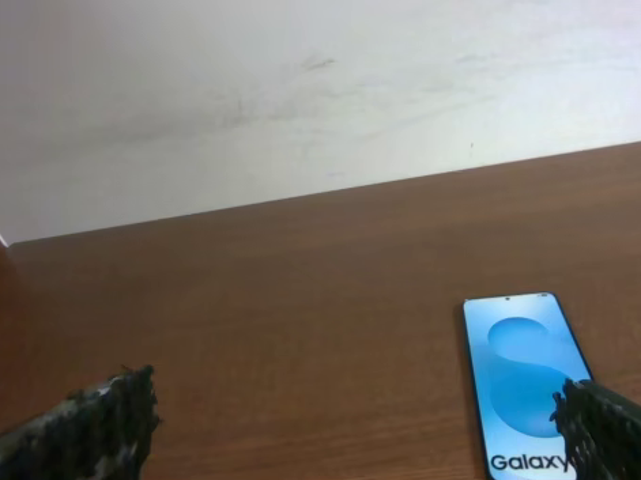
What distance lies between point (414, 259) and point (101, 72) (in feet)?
1.503

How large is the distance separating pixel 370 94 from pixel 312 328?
327mm

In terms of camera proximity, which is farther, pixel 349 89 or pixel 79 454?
pixel 349 89

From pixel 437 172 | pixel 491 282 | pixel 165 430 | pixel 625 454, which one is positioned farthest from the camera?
pixel 437 172

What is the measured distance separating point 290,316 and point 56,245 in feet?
1.482

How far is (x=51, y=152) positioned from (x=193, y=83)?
0.767 feet

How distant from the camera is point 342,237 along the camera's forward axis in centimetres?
51.4

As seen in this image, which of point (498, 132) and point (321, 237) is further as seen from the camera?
point (498, 132)

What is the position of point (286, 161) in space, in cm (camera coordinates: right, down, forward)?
(-4.5, -10.9, 62.2)

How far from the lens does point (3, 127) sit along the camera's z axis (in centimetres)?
63.3

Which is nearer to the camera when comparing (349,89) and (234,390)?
(234,390)

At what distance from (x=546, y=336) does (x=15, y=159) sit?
0.706 metres

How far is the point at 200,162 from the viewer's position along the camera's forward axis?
2.078ft

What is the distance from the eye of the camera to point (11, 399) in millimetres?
399

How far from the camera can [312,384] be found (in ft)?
1.088

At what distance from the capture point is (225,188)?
2.137ft

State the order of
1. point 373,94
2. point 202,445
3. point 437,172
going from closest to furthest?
point 202,445 → point 373,94 → point 437,172

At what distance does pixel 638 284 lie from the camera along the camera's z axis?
1.102ft

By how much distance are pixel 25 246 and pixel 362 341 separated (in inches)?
23.17

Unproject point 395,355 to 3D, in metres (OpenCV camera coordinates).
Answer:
(0.058, 0.089, 0.335)

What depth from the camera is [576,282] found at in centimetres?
35.6

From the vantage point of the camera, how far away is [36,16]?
0.559 metres

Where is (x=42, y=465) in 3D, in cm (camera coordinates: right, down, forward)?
(-4.1, 3.4, 7.0)
